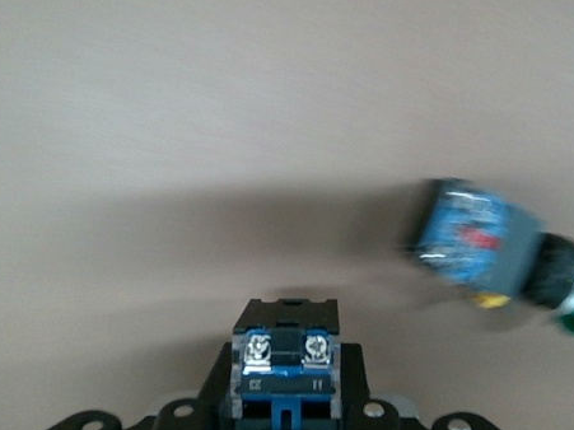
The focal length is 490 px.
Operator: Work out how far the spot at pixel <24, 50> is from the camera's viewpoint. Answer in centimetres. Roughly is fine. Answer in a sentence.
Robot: In camera coordinates, the spot at pixel <24, 50> has a depth of 18 centimetres.
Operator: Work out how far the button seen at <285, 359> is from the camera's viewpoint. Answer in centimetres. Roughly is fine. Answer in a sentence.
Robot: In camera coordinates, the button seen at <285, 359> has a depth of 12 centimetres.
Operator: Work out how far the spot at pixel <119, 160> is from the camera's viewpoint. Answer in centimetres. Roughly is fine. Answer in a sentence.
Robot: In camera coordinates, the spot at pixel <119, 160> has a depth of 19 centimetres.
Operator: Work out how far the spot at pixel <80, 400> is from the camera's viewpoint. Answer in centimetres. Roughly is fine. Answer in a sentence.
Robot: In camera coordinates, the spot at pixel <80, 400> has a depth of 20 centimetres.
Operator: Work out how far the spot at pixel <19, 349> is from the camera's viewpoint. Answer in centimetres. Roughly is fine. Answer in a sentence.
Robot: In camera coordinates, the spot at pixel <19, 349> has a depth of 19 centimetres.
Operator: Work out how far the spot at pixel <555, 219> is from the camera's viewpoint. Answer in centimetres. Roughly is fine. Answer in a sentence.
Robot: In camera coordinates, the spot at pixel <555, 219> has a depth of 20 centimetres.
